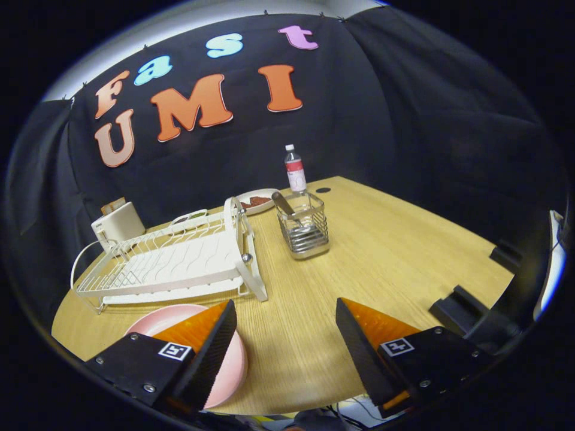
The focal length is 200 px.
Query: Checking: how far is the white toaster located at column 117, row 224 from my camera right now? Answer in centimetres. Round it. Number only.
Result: 47
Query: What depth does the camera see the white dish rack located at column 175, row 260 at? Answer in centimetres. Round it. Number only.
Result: 37
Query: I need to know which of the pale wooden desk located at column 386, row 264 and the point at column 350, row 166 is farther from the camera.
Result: point at column 350, row 166
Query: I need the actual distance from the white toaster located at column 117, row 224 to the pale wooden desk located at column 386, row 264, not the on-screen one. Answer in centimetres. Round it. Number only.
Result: 74
